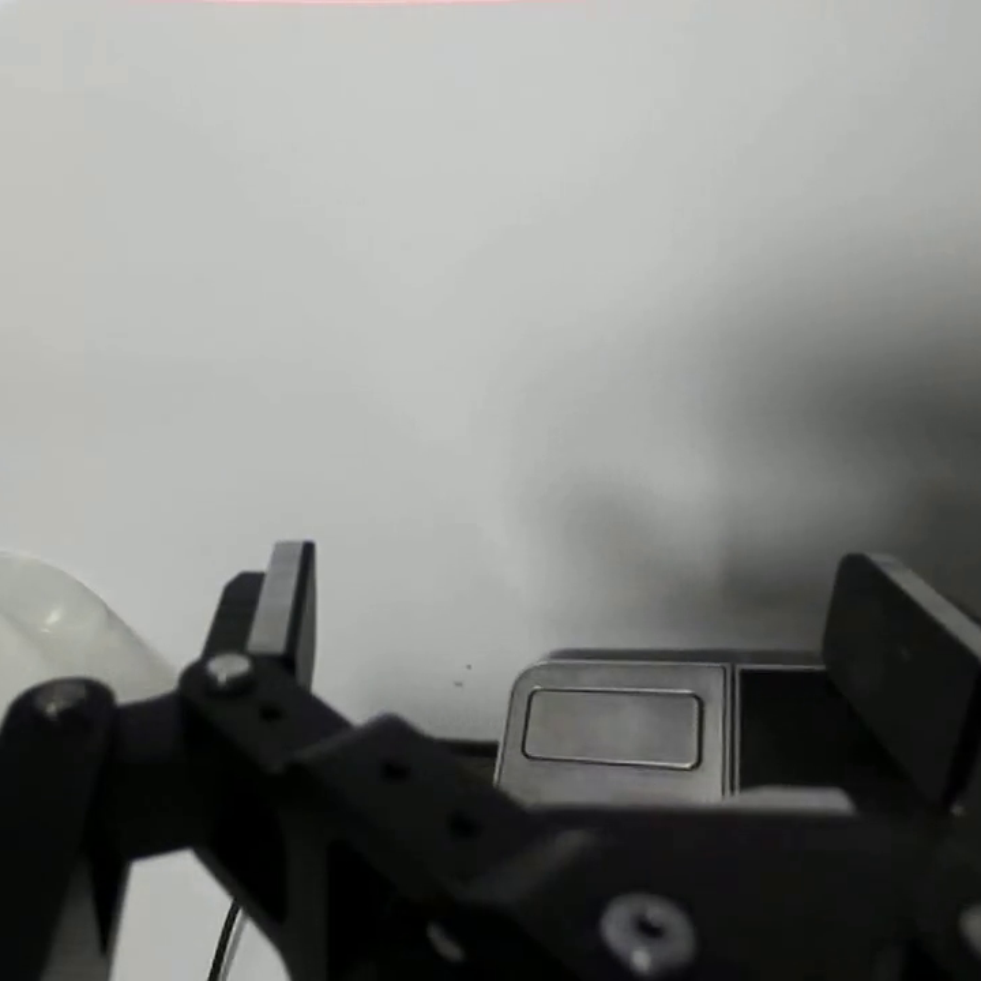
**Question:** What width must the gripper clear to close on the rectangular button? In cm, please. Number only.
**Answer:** 2.6

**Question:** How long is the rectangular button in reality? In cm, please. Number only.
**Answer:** 5.8

